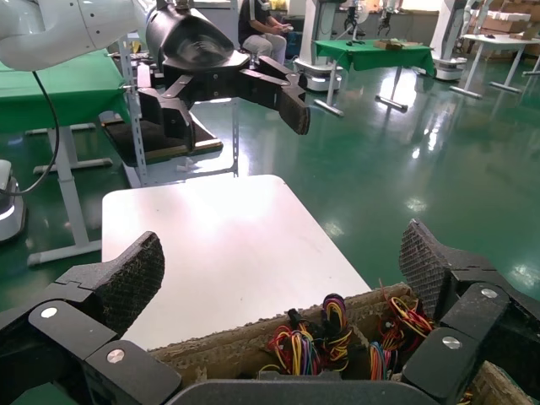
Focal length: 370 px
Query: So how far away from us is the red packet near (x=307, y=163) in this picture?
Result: I can't answer that: there isn't a red packet in the photo.
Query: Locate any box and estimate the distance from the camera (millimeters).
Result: (x=223, y=347), 385 mm
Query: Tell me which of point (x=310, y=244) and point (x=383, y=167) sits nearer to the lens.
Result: That's point (x=310, y=244).
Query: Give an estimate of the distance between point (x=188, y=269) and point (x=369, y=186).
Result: 1922 mm or so.
